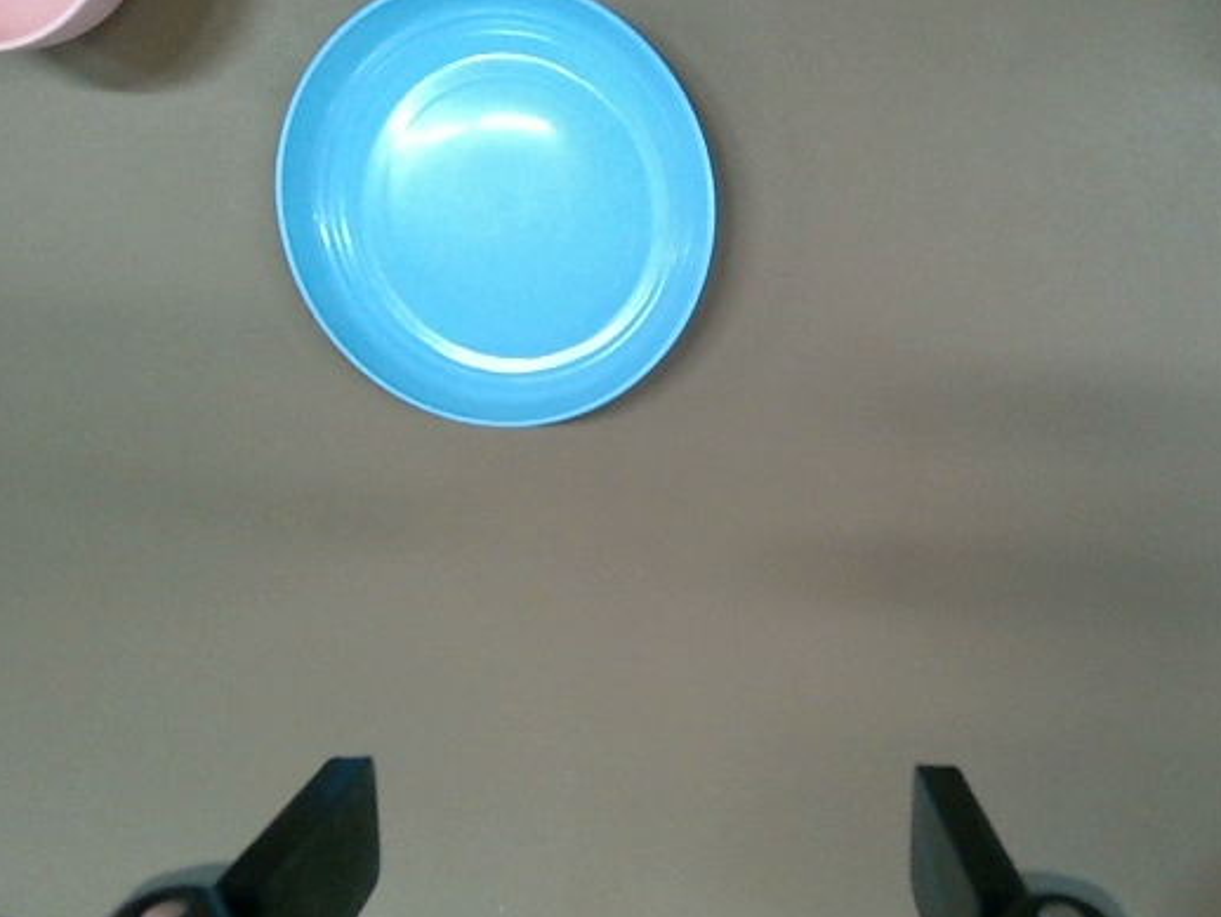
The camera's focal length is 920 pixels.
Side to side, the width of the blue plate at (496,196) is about 20.2 cm.
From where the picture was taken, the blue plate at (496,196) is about 42.7 cm away.
